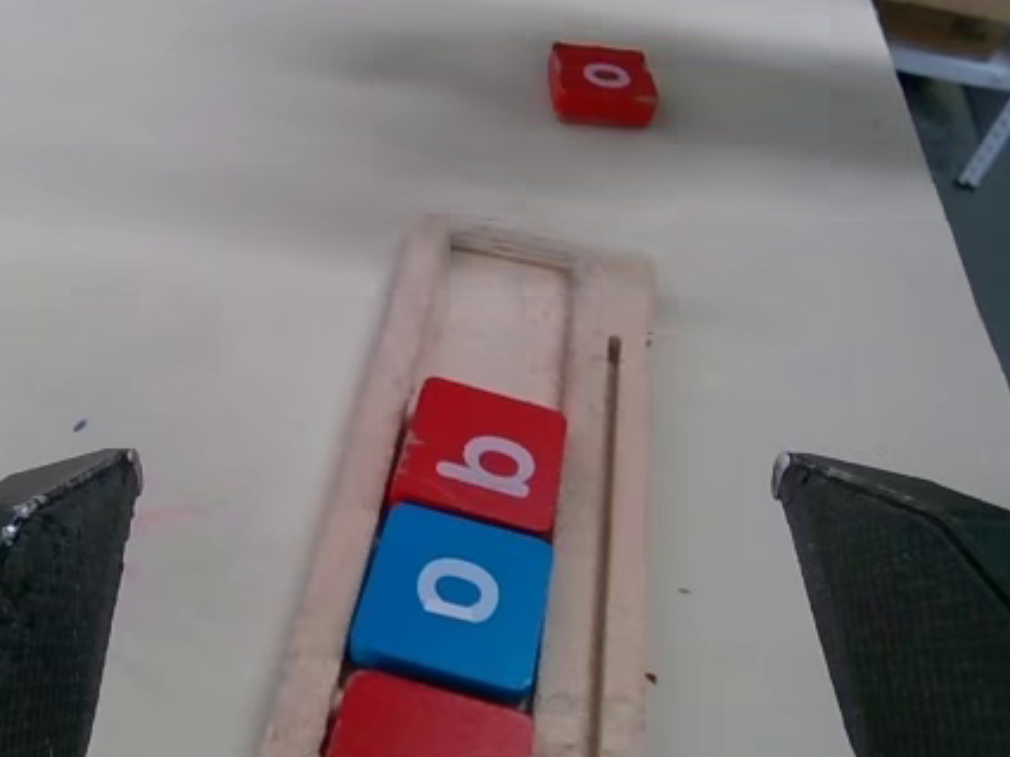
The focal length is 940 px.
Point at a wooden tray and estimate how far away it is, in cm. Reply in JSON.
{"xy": [494, 309], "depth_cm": 22.4}
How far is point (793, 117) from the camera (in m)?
0.303
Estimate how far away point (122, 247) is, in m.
0.227
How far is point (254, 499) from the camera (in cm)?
18.4
